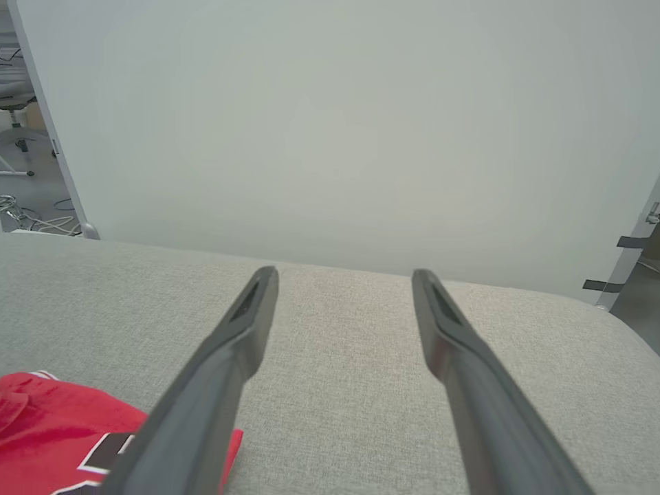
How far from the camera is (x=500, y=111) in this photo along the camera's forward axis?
0.516 metres

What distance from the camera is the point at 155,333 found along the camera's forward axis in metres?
0.348

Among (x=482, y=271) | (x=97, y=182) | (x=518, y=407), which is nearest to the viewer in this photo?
(x=518, y=407)

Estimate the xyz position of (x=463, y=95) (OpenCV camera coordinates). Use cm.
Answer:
(20.7, -23.6, 51.9)

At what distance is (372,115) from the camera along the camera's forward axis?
0.566m

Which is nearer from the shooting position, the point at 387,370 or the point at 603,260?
the point at 387,370

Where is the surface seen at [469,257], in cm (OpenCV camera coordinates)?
(26.8, 1.9, 64.4)

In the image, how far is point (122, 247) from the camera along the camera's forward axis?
53.6cm

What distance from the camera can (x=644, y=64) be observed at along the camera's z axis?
1.442ft

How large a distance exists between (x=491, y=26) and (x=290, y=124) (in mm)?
344

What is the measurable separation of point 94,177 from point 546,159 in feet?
3.091

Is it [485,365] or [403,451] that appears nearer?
[485,365]

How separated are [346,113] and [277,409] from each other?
0.473 metres

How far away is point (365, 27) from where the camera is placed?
0.507 meters

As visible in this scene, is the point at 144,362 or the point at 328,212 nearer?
the point at 144,362

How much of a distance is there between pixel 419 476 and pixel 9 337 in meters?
0.413

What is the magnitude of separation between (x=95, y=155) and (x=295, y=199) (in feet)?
1.599

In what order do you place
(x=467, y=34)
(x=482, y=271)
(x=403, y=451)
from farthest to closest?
(x=482, y=271), (x=467, y=34), (x=403, y=451)

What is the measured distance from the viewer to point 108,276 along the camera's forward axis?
442 millimetres

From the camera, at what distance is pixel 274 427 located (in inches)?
10.44

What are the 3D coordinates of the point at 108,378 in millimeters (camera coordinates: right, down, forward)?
(-197, 117, 298)

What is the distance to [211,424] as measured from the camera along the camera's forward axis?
6.4 centimetres

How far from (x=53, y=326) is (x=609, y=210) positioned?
0.795 meters
